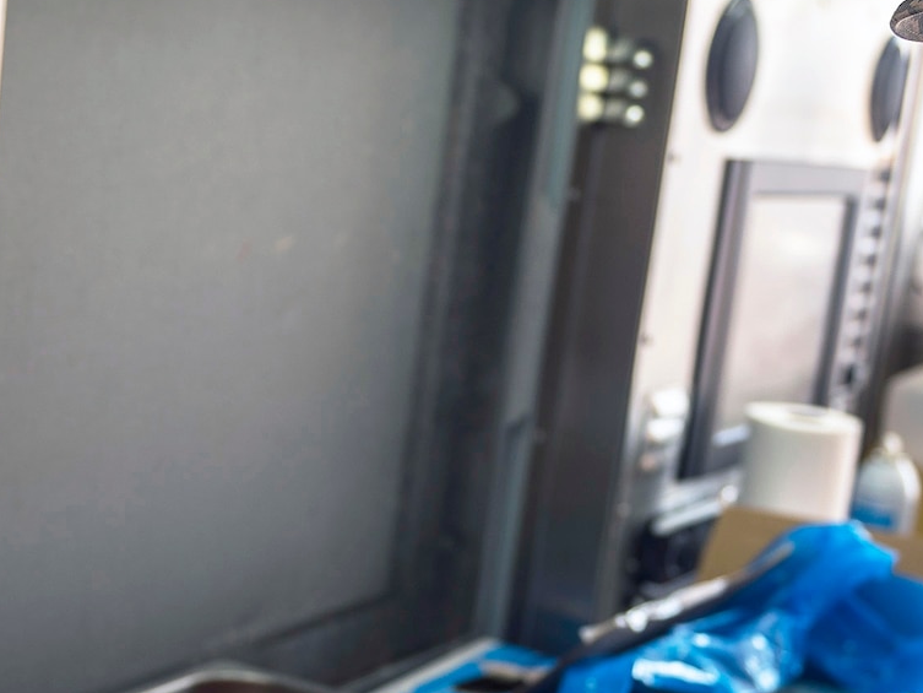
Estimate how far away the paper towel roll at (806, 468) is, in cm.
303.9
